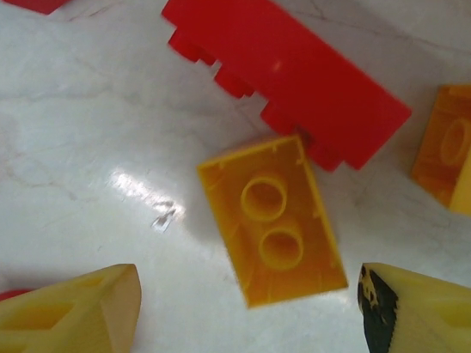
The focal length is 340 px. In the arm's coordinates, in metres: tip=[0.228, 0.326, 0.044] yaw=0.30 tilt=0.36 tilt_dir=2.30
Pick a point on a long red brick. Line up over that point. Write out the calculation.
Long red brick: at (285, 94)
Spot straight below the gripper: (253, 262)
Gap right in the image ≈ 0.009 m
Gap up in the image ≈ 0.050 m
Image right, in the arm's axes = (cos(yaw), sin(yaw)) = (cos(0.30), sin(0.30)) = (0.955, 0.296)
Image up, in the arm's axes = (-sin(yaw), cos(yaw)) = (-0.296, 0.955)
Move = gap right × image right + gap up × image up = 0.009 × (0.955, 0.296) + 0.050 × (-0.296, 0.955) = (-0.006, 0.050) m
New position = tip + move = (0.228, 0.326) + (-0.006, 0.050) = (0.222, 0.376) m
Distance to move = √((-0.006)² + 0.050²) = 0.050 m
Lined up before the move (within 0.02 m)? 0.050 ≥ 0.02, so no
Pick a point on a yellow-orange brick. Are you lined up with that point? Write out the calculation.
Yellow-orange brick: at (273, 219)
Spot straight below the gripper: (253, 262)
Gap right in the image ≈ 0.006 m
Gap up in the image ≈ 0.015 m
Image right, in the arm's axes = (cos(yaw), sin(yaw)) = (cos(0.30), sin(0.30)) = (0.955, 0.296)
Image up, in the arm's axes = (-sin(yaw), cos(yaw)) = (-0.296, 0.955)
Move = gap right × image right + gap up × image up = 0.006 × (0.955, 0.296) + 0.015 × (-0.296, 0.955) = (0.001, 0.016) m
New position = tip + move = (0.228, 0.326) + (0.001, 0.016) = (0.229, 0.342) m
Distance to move = √(0.001² + 0.016²) = 0.016 m
Lined up (within 0.02 m)? 0.016 < 0.02, so yes
